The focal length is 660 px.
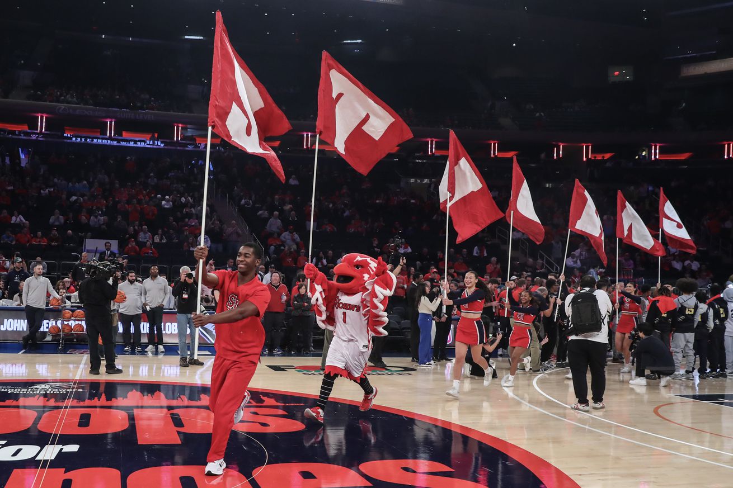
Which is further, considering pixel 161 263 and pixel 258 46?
pixel 258 46

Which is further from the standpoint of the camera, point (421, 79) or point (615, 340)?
point (421, 79)

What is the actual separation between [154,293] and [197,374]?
349cm

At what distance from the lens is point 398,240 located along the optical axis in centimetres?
941

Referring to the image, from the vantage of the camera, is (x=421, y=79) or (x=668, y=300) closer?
(x=668, y=300)

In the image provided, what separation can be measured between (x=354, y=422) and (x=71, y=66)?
28491mm

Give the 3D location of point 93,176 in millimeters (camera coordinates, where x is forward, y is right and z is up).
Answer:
(26453, -10896, 2699)

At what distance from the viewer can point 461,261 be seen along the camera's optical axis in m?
23.8

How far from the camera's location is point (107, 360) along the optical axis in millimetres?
10914

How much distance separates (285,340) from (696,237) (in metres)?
22.3

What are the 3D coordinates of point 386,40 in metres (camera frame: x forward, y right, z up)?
(34.81, 1.07, 10.68)

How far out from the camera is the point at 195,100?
30250mm

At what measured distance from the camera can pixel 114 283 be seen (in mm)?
11352

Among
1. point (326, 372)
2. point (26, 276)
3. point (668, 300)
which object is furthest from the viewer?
point (26, 276)

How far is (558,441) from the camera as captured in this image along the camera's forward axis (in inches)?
288

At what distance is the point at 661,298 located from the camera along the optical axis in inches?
503

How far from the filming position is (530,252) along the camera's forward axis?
27781 millimetres

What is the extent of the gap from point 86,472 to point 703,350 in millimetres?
12481

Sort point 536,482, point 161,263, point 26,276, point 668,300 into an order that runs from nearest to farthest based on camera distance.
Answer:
point 536,482, point 668,300, point 26,276, point 161,263

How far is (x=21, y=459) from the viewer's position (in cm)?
562

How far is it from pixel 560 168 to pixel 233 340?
96.5 ft

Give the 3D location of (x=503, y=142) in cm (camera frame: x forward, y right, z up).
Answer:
(3102, 639, 476)

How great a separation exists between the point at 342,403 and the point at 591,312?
364 cm
